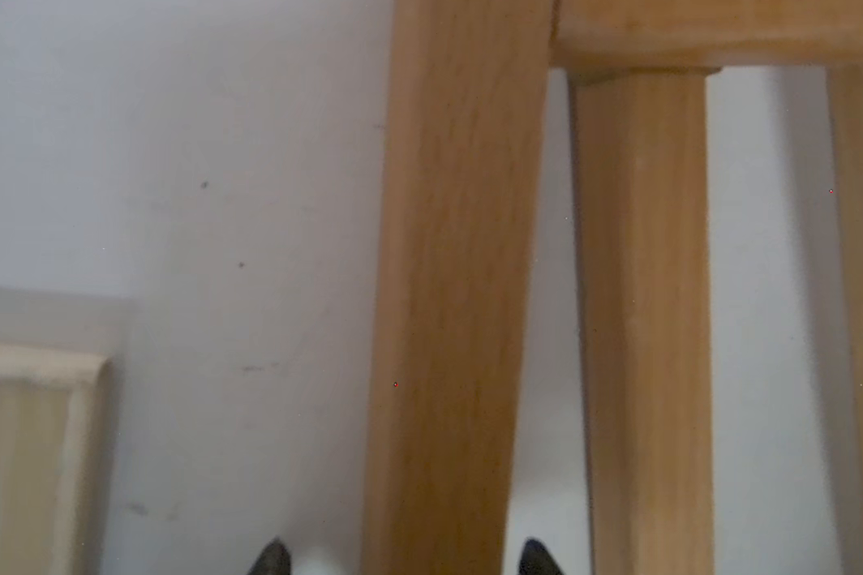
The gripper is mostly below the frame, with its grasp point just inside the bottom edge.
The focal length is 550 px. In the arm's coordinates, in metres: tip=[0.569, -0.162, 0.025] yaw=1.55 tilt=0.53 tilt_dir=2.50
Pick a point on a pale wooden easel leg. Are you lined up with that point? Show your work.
Pale wooden easel leg: at (457, 285)
Going straight down, the gripper lands at: (402, 567)
Error right in the picture ≈ 0.000 m
Error up in the picture ≈ 0.048 m
Picture right, in the arm's axes = (cos(yaw), sin(yaw)) = (cos(1.55), sin(1.55)) = (0.021, 1.000)
Picture up, in the arm's axes = (-sin(yaw), cos(yaw)) = (-1.000, 0.021)
Move = error right × picture right + error up × picture up = 0.000 × (0.021, 1.000) + 0.048 × (-1.000, 0.021) = (-0.048, 0.001) m
New position = tip + move = (0.569, -0.162) + (-0.048, 0.001) = (0.521, -0.161) m
Length of the move = √((-0.048)² + 0.001²) = 0.048 m
Lined up (within 0.02 m)? 0.048 ≥ 0.02, so no
